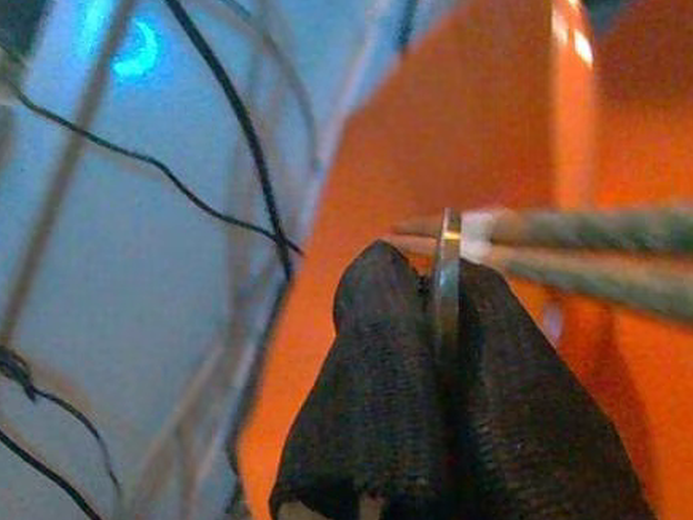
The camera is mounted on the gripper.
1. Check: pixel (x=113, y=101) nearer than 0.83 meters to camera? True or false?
true
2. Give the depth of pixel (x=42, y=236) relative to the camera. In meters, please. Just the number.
0.431
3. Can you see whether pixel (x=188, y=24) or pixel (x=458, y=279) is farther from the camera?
pixel (x=188, y=24)
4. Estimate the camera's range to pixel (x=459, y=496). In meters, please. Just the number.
0.063
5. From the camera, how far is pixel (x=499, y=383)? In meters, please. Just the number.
0.066
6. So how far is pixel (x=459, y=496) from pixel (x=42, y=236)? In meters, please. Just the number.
0.426
